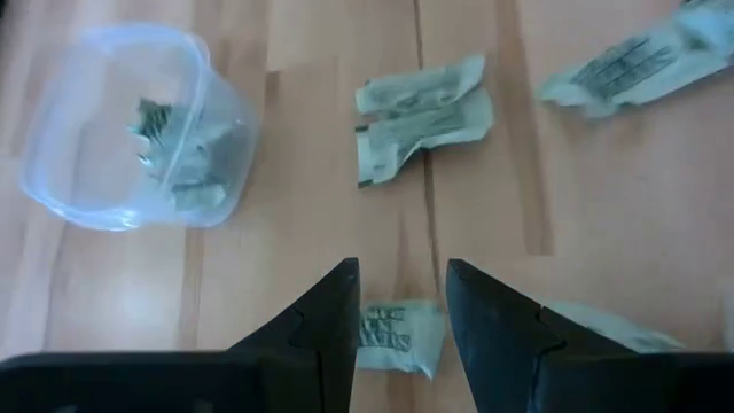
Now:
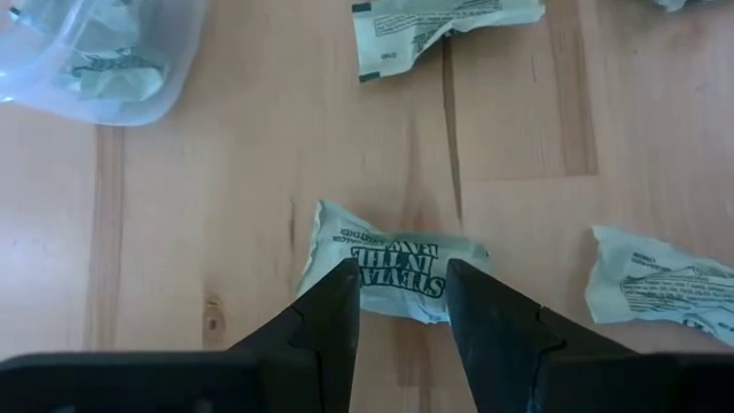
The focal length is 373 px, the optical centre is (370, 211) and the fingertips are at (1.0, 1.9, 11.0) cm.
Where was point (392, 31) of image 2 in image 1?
[382, 147]
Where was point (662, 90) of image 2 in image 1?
[608, 180]
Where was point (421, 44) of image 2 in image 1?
[402, 157]
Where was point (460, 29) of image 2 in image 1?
[426, 146]
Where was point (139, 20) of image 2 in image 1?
[210, 159]
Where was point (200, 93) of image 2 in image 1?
[251, 199]
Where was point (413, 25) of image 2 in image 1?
[396, 142]
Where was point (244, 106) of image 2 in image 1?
[281, 208]
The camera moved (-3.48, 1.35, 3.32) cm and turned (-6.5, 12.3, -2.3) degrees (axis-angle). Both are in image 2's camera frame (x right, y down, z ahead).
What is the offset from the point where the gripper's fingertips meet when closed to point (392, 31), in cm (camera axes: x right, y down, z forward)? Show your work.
Match in image 1: (382, 147)
Lens distortion: small
Without the rotation = (382, 147) rotated by (6.5, -12.3, 2.3) degrees = (304, 100)
Parallax in x = 304 - 392 = -88 px
Pixels from centre = 304 - 370 = -66 px
Depth = (focal length * move right - pixels from centre * move ahead) / parallax = (373 * (-3.48) - (-66) * 3.32) / (-88) = (-1298.04 - (-219.12)) / (-88) = -1078.92 / (-88) = 12.3 cm
Right of the camera = (x - centre x) * depth / focal length = (392 - 370) * 12.3 / 373 = 0.7 cm
Down from the camera = (y - centre y) * depth / focal length = (31 - 211) * 12.3 / 373 = -5.9 cm
Offset = (right, down, depth) - fingertips = (0.7, -5.9, 12.3) - (1.0, 1.9, 11.0) = (-0.3, -7.8, 1.3) cm
Between the fingers? no
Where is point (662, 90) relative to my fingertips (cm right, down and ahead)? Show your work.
Match in image 1: (608, 180)
Lens distortion: small
Without the rotation = (608, 180) rotated by (6.5, -12.3, 2.3) degrees = (512, 149)
Parallax in x = 512 - 662 = -150 px
Pixels from centre = 512 - 370 = 142 px
Depth = (focal length * move right - pixels from centre * move ahead) / parallax = (373 * (-3.48) - 142 * 3.32) / (-150) = (-1298.04 - 471.44) / (-150) = -1769.48 / (-150) = 11.8 cm
Right of the camera ≈ 9.4 cm
Down from the camera ≈ -3.9 cm
Offset = (right, down, depth) - fingertips = (9.4, -3.9, 11.8) - (1.0, 1.9, 11.0) = (8.4, -5.8, 0.8) cm
Between the fingers? no
